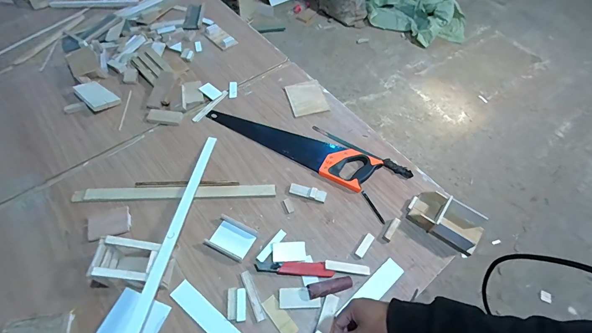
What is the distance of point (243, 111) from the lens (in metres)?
0.959

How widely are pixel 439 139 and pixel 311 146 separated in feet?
4.331

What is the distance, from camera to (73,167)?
2.735 ft

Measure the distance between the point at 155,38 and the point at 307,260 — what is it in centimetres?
96.6

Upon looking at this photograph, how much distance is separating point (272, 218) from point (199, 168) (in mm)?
232

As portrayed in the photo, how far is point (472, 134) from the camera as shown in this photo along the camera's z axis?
6.266ft

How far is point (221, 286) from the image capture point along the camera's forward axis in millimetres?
683

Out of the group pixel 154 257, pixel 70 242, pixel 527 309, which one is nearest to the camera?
pixel 154 257

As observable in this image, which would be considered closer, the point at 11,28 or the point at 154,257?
the point at 154,257

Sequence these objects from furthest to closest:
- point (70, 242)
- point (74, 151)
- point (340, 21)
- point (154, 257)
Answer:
point (340, 21)
point (74, 151)
point (70, 242)
point (154, 257)

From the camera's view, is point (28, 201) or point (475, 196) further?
point (475, 196)

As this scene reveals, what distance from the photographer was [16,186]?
791 mm

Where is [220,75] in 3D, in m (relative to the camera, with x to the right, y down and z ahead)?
(-0.258, -0.311, 1.050)

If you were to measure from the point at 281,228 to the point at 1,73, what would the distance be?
1057 mm

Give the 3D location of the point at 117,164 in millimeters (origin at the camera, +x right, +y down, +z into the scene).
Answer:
(-489, -5, 840)

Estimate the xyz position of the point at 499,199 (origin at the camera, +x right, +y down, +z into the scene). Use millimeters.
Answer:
(1109, 181, 1672)

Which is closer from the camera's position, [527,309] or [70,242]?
[70,242]

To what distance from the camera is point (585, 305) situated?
1335 mm

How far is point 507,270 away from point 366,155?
43.59 inches

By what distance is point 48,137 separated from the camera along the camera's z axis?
878 mm

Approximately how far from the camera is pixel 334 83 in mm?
2180

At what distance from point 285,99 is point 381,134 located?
1.104 m

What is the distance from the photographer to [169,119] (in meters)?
0.903
